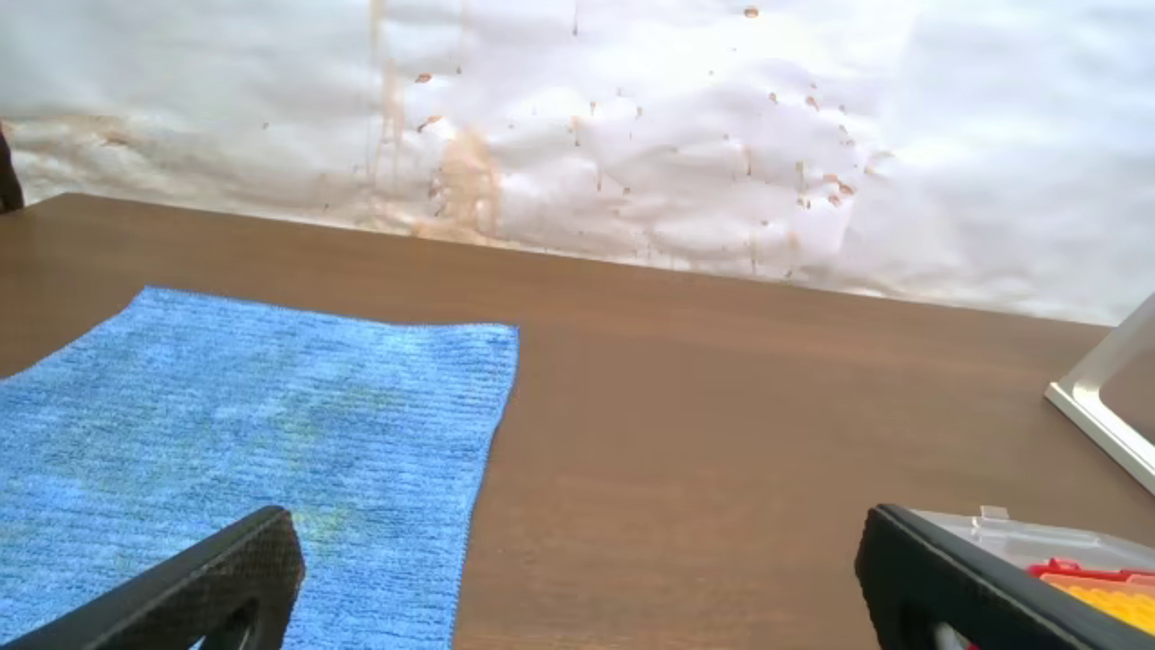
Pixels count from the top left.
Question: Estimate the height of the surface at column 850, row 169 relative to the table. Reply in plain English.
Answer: Relative to the table, the height of the surface at column 850, row 169 is 12.5 centimeters.

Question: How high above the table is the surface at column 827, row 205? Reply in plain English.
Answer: Relative to the table, the height of the surface at column 827, row 205 is 8.7 centimeters.

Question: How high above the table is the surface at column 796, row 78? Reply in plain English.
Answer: Relative to the table, the height of the surface at column 796, row 78 is 19.8 centimeters.

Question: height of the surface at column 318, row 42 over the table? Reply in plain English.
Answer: Measured up from the table, the surface at column 318, row 42 is at 17.7 centimeters.

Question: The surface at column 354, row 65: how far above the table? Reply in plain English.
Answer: Relative to the table, the height of the surface at column 354, row 65 is 16.1 centimeters.

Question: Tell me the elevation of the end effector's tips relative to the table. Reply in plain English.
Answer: The tool tip's height over the table is 17.2 centimeters.

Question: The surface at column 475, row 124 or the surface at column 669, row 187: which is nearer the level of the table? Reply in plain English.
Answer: Of the surface at column 475, row 124 and the surface at column 669, row 187, the surface at column 669, row 187 is lower.

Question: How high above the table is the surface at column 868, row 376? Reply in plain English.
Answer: Measured up from the table, the surface at column 868, row 376 is at 0.0 centimeters.

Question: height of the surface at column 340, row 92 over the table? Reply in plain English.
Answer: Relative to the table, the height of the surface at column 340, row 92 is 13.5 centimeters.

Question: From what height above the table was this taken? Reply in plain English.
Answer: The lens's height over the table is 25.1 centimeters.

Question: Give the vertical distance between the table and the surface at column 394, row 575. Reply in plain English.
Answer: Measured up from the table, the surface at column 394, row 575 is at 0.0 centimeters.

